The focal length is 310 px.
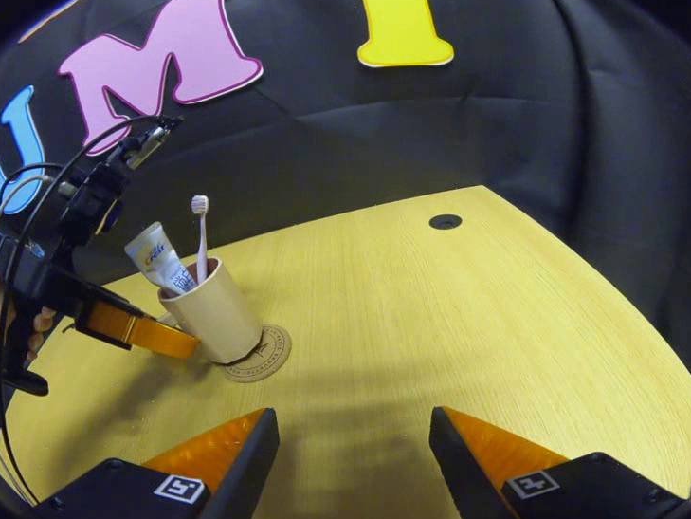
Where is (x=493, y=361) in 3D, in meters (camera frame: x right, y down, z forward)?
(0.134, 0.101, 0.237)

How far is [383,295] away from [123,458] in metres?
0.394

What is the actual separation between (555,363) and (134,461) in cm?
44.5

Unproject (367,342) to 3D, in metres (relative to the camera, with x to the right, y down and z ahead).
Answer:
(0.023, 0.095, 0.301)

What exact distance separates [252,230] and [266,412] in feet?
1.694

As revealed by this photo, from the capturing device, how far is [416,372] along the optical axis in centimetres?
25.2

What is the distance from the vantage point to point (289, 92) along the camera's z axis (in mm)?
413

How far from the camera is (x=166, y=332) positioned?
240mm

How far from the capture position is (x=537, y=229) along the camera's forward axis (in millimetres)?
394

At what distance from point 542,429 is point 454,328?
147mm

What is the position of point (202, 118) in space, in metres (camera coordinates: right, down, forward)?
(-0.233, -0.271, 0.413)

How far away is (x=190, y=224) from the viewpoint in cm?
56.7

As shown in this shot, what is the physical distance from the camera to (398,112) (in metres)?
0.455

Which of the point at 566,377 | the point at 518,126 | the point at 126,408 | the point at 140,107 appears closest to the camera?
the point at 566,377

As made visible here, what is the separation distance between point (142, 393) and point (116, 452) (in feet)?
0.343

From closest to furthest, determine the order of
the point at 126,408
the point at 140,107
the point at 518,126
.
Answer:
the point at 126,408, the point at 140,107, the point at 518,126

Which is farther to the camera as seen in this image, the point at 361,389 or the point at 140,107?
the point at 140,107

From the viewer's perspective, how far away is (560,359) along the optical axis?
0.211m

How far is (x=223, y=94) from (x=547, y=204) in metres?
0.660

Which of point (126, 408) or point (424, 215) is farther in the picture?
point (424, 215)

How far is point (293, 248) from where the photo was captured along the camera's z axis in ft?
1.746

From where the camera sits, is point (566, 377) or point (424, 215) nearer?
point (566, 377)

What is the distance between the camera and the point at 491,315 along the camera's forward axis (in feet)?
0.935
